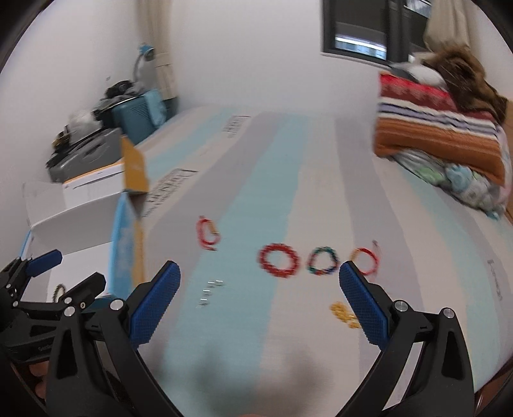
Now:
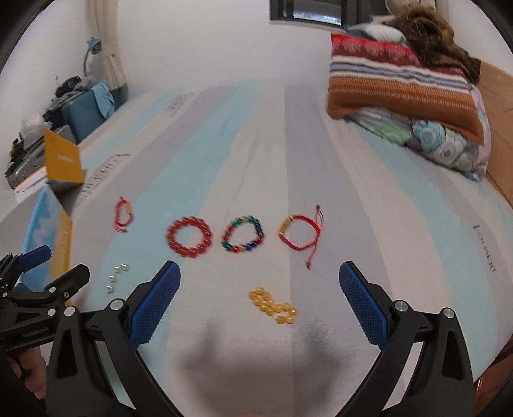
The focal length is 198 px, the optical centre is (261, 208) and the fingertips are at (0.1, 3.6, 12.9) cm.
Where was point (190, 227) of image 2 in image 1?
[279, 252]
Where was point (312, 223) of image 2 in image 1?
[372, 254]
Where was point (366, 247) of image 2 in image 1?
[409, 275]
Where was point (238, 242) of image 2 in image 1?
[320, 266]
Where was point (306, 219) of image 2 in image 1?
[367, 251]
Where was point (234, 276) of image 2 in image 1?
[319, 293]
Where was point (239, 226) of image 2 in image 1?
[319, 254]
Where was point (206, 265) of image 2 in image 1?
[296, 284]
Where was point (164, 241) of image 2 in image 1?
[257, 262]
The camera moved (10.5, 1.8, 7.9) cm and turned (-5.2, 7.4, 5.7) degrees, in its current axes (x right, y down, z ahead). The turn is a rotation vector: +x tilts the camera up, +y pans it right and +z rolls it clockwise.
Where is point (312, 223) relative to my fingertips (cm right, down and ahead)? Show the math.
In image 1: (372, 254)
Lens distortion: too large to triangulate
Estimated depth ~ 30.5 cm
Right of the camera = (x - centre x) * depth / focal length = (312 - 261) * 30.5 / 198 = 7.9 cm
Down from the camera = (y - centre y) * depth / focal length = (223 - 208) * 30.5 / 198 = 2.3 cm
From the fingertips = (right, down, depth) - fingertips = (7.9, 2.3, 30.5) - (0.1, 3.6, 12.9) = (7.8, -1.3, 17.6) cm
Would closing now pinch that exact spot? no
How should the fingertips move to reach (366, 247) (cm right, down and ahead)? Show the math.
In image 1: (409, 275)
Lens distortion: too large to triangulate
Estimated depth ~ 27.5 cm
Right of the camera ~ 16.5 cm
Down from the camera ~ 6.0 cm
From the fingertips = (right, down, depth) - fingertips = (16.5, 6.0, 27.5) - (0.1, 3.6, 12.9) = (16.4, 2.4, 14.6) cm
Would closing now pinch that exact spot? no
